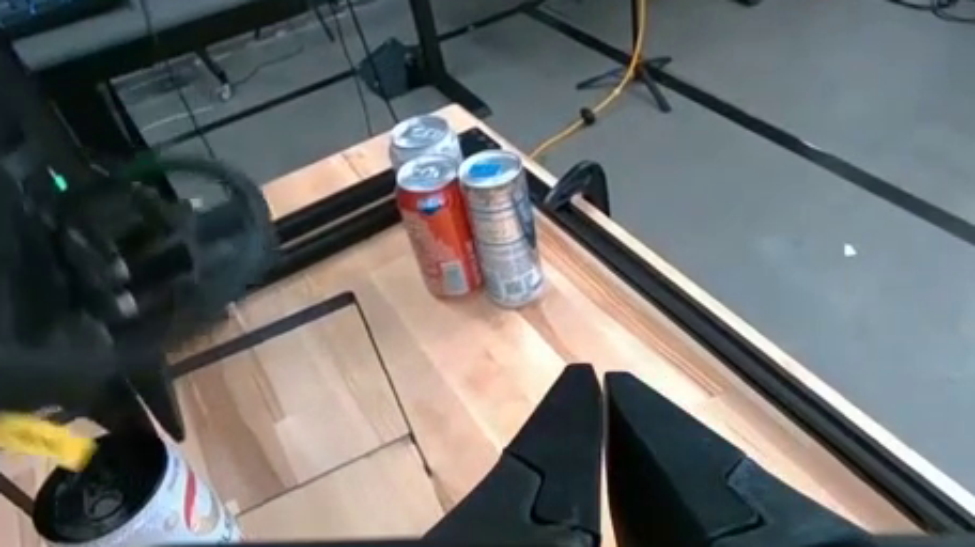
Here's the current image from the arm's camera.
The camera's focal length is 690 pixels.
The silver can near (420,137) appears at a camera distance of 63 centimeters.
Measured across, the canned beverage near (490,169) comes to 5 centimeters.
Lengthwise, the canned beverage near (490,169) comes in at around 14 centimeters.
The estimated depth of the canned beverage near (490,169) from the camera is 55 centimeters.
